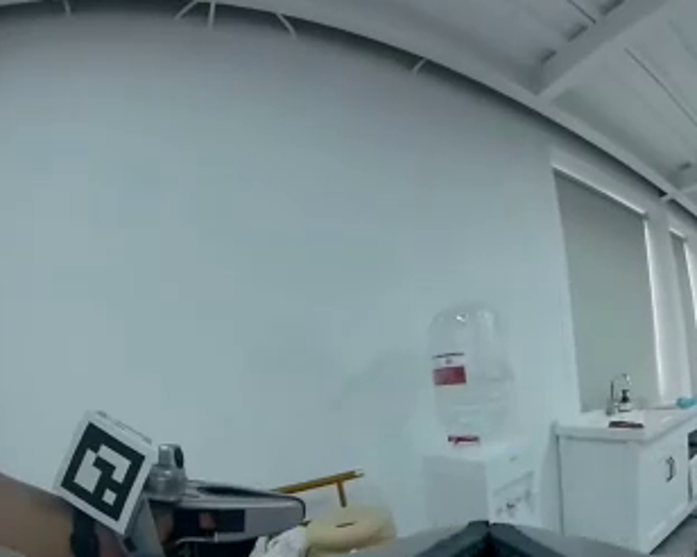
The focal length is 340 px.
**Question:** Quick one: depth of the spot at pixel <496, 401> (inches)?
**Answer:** 37.7 in

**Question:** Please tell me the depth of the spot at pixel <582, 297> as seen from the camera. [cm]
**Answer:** 196.3 cm

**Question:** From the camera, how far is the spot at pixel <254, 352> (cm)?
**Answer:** 126.2 cm

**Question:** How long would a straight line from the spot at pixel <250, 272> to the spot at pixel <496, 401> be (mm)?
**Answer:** 987 mm

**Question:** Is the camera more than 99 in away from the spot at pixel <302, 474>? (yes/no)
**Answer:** no

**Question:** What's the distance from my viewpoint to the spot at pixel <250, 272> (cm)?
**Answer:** 134.4 cm

